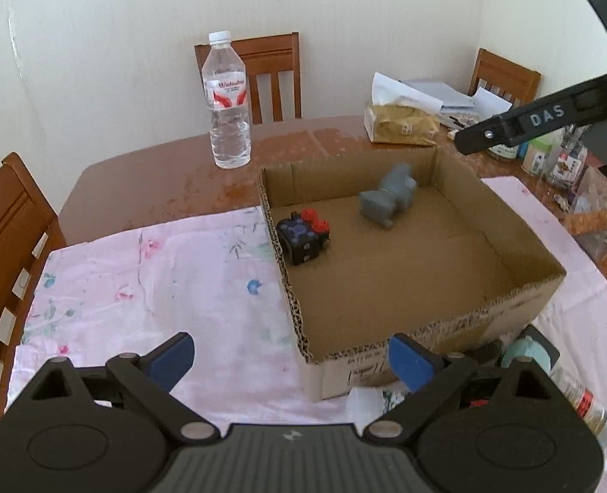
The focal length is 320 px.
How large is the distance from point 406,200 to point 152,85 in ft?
3.656

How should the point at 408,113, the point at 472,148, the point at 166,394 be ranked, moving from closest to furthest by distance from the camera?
the point at 166,394, the point at 472,148, the point at 408,113

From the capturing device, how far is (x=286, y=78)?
111.6 centimetres

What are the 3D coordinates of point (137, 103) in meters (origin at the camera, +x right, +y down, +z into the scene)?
(-0.642, -0.568, 1.039)

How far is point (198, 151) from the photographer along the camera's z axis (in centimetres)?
55.2

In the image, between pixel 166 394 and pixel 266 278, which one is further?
pixel 266 278

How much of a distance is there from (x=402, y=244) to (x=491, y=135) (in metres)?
0.187

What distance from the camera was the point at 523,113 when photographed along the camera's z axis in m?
0.128

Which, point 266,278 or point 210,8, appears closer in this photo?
point 266,278

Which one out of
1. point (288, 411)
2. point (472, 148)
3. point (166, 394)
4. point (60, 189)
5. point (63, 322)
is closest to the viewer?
point (166, 394)

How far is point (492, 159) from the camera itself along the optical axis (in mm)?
532

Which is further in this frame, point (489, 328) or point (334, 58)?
point (334, 58)

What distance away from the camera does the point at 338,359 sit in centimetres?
17.8

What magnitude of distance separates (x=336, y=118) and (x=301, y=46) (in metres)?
0.675

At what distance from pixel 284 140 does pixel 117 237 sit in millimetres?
343

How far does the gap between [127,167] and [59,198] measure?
3.342 feet

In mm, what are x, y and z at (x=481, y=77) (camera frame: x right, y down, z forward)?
(856, -815, 1203)

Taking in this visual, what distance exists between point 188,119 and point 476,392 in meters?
1.314

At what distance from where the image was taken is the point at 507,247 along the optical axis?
30.0cm

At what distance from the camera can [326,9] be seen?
0.999 metres

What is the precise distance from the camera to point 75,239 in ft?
1.261

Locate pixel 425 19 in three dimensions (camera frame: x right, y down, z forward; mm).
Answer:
(551, -1017, 1088)

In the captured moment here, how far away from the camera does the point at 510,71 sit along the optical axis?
40.28 inches
